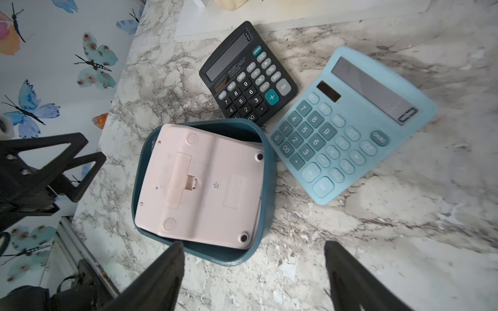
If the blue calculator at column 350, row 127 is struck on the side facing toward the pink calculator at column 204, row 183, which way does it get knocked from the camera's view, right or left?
right
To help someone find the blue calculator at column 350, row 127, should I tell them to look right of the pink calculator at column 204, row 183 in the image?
yes
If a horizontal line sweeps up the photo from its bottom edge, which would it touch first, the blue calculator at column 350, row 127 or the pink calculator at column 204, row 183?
the pink calculator
